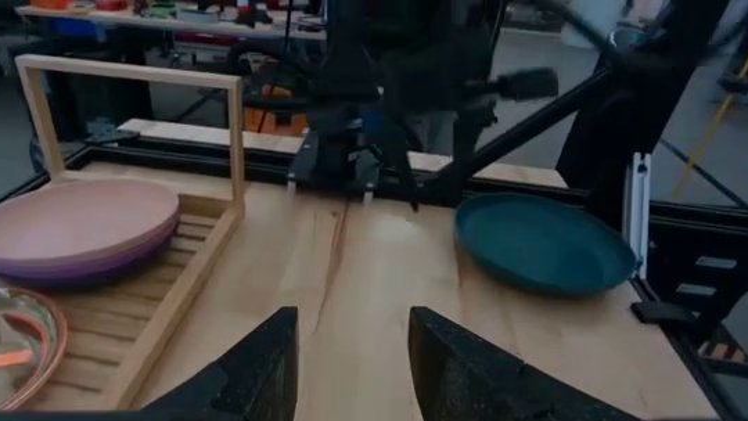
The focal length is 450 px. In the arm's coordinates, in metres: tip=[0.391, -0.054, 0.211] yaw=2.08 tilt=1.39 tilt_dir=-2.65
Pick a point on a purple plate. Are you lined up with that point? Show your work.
Purple plate: pixel (74, 276)
Spot straight below the gripper: below the image
Error right in the image: about -0.218 m
Error up in the image: about 0.248 m
Image right, in the arm's axes = (cos(yaw), sin(yaw)) = (cos(2.08), sin(2.08)) = (-0.487, 0.873)
Image up, in the arm's axes = (-sin(yaw), cos(yaw)) = (-0.873, -0.487)
Move = error right * image right + error up * image up = -0.218 * (-0.487, 0.873) + 0.248 * (-0.873, -0.487) = (-0.110, -0.311) m
Target = tip + move = (0.391, -0.054) + (-0.110, -0.311) = (0.281, -0.365) m
Length of the move = sqrt((-0.110)^2 + (-0.311)^2) = 0.330 m
Lined up (within 0.02 m)? 0.330 >= 0.02, so no
